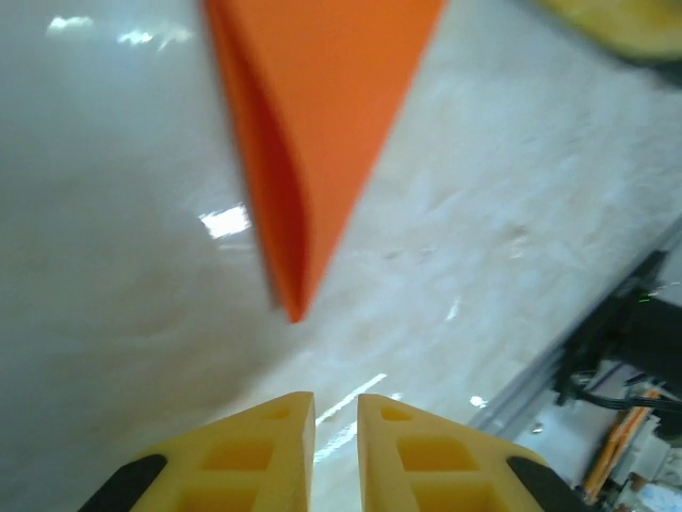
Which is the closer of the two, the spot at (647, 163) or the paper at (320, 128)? The closer one is the paper at (320, 128).
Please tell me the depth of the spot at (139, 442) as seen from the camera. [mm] 84 mm, roughly.
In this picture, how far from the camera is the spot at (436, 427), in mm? The depth is 73 mm.
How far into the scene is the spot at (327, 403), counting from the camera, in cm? 12.4 cm or so.
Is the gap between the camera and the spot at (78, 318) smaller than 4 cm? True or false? False
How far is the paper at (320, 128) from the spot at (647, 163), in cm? Close to 27.1 cm.
